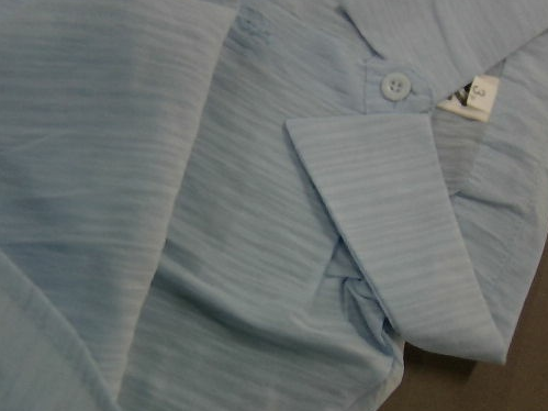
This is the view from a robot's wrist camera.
Do you know how wide the white button is? Answer: 13 mm
How far off is the white button from whoever took this picture? Answer: 221 mm
